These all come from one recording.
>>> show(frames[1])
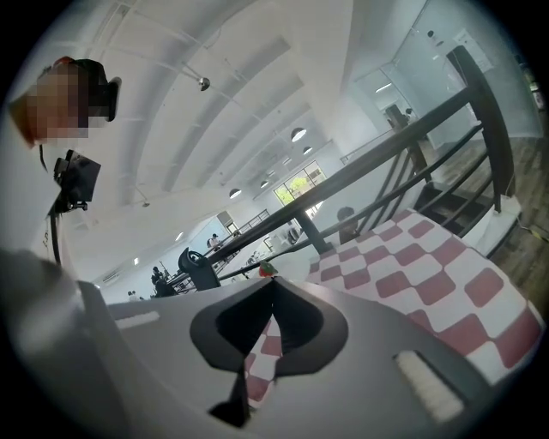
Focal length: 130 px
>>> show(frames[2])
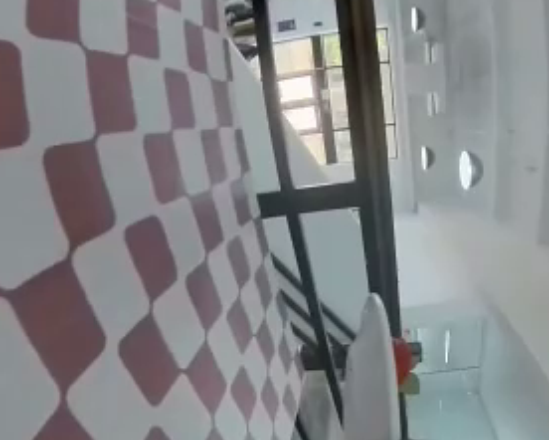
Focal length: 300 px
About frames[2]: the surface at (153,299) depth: 0.36 m.
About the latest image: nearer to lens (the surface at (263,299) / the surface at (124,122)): The surface at (124,122).
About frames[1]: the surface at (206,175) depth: 4.73 m.
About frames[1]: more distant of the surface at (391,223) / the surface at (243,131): The surface at (243,131).
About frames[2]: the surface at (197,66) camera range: 0.53 m.
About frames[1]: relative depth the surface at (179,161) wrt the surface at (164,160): 0.50 m.
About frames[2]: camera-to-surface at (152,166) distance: 0.40 m.
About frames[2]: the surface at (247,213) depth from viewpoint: 0.66 m.
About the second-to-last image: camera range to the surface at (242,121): 3.48 m.
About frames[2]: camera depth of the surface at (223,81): 0.62 m.
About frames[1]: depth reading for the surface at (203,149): 3.52 m.
